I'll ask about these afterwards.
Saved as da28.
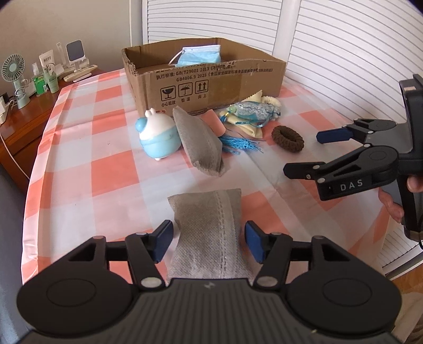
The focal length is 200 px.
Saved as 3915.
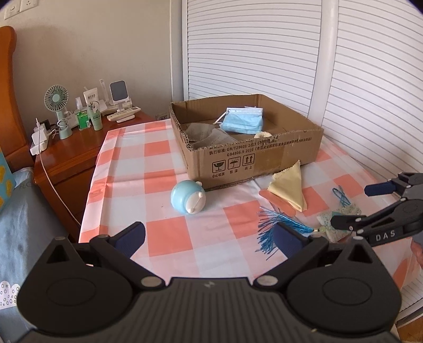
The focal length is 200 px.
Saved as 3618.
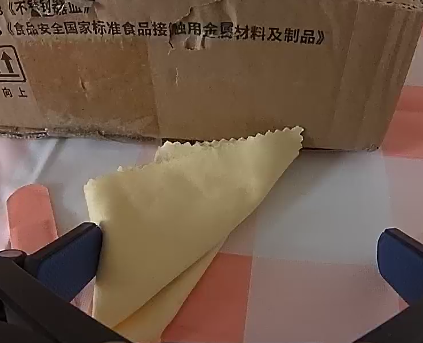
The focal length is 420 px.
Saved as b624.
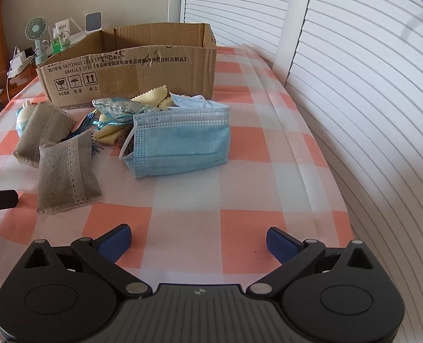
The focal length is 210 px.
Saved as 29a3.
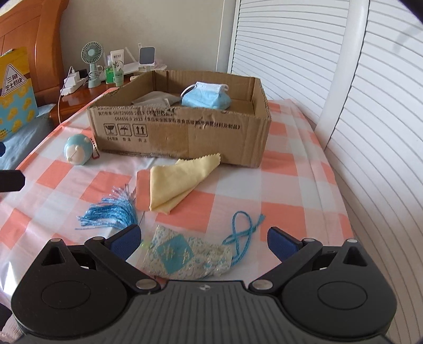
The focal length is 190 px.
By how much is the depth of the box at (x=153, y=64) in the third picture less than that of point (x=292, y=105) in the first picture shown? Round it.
18cm
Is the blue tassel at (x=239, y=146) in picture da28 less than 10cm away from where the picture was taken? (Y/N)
N
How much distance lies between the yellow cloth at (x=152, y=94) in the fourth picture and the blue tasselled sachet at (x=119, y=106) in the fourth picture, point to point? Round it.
6cm
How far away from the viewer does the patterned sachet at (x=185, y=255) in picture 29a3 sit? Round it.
16cm
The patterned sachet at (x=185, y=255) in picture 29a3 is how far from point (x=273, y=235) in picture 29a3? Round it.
8cm
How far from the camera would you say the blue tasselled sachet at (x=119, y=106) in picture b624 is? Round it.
20cm
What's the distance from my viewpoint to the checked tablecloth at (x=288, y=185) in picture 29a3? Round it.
25cm
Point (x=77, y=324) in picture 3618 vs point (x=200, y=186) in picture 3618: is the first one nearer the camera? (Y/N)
Y
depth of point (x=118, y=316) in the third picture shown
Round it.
14cm
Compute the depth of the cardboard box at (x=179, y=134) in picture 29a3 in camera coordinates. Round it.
24cm
